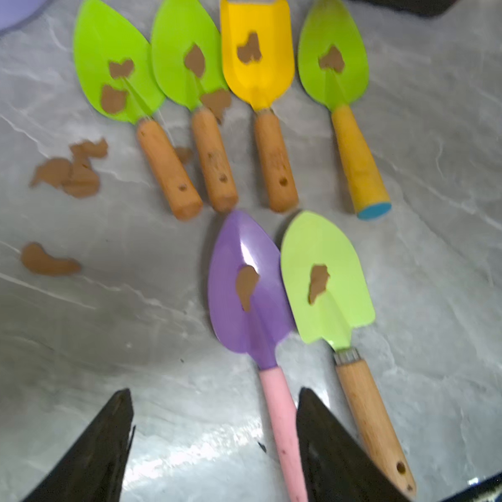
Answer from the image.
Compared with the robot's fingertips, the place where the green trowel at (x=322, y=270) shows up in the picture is higher.
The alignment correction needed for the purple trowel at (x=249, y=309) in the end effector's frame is 0.029 m to the right and 0.051 m down.
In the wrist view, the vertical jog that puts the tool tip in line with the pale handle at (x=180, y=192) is 0.031 m up.
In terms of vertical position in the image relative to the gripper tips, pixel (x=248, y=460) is further down.
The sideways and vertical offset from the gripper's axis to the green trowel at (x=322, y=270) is 0.090 m to the right and 0.033 m down.
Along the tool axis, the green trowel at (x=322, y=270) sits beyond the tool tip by 0.138 m.
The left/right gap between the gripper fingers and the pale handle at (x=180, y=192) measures 0.023 m to the left.
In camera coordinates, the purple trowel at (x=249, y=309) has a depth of 0.220 m.
